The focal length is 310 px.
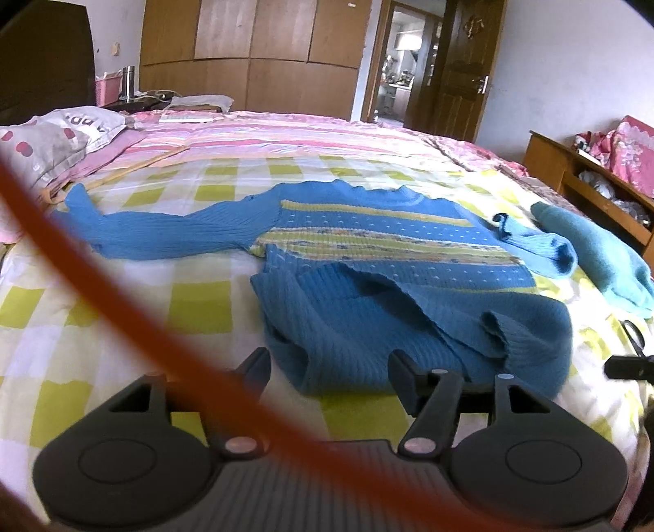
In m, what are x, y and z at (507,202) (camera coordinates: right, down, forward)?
(0.423, -0.195, 0.613)

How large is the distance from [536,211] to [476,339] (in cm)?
53.9

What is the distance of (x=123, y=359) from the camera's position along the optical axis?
0.182 m

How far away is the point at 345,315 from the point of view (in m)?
0.246

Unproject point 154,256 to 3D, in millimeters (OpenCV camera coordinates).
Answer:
(-176, -29, 271)

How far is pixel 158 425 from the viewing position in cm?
6.0

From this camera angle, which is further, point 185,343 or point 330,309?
point 330,309

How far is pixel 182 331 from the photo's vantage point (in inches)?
8.49

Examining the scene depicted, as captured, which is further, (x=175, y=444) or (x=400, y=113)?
(x=400, y=113)

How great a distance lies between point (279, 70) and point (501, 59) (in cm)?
192.6

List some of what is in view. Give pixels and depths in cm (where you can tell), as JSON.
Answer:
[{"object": "pillow", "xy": [61, 131]}, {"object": "orange cable", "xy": [102, 287]}, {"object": "bed", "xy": [198, 307], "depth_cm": 23.9}]

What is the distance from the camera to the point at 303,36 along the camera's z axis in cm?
167.6

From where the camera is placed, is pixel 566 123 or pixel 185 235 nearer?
pixel 185 235

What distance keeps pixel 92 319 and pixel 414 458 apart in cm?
26.2

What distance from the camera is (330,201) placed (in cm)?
40.2

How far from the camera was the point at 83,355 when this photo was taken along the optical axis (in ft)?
0.570

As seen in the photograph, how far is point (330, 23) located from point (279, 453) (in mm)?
2528

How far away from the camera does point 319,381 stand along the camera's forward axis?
0.188 m
